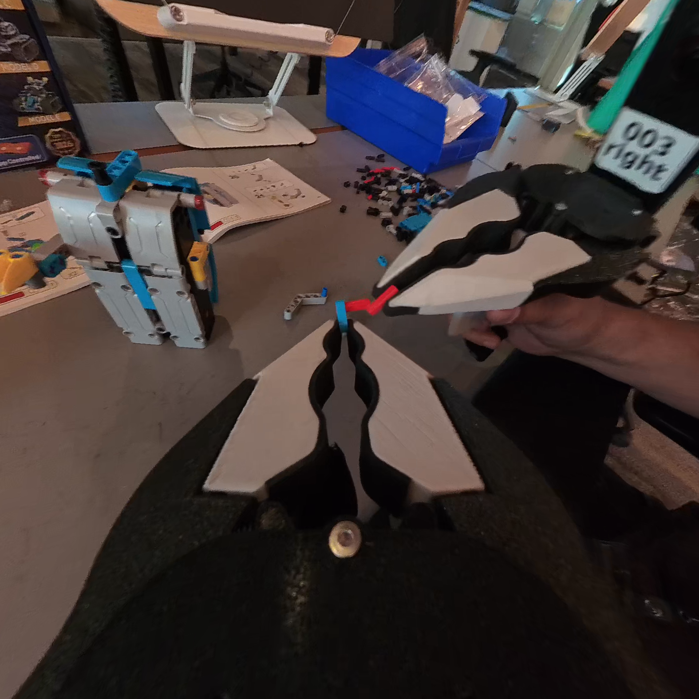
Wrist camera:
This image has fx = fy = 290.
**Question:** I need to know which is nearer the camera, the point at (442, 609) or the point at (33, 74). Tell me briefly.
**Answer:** the point at (442, 609)

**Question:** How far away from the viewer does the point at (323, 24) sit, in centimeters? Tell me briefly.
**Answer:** It's roughly 39.5 cm from the lens.

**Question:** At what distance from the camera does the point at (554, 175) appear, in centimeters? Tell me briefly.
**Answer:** 17.1 cm from the camera.

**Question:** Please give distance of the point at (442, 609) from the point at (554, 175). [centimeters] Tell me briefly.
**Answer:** The distance is about 21.7 cm.

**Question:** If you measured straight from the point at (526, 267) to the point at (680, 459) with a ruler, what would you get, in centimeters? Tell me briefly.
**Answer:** Around 162.9 cm, point to point.

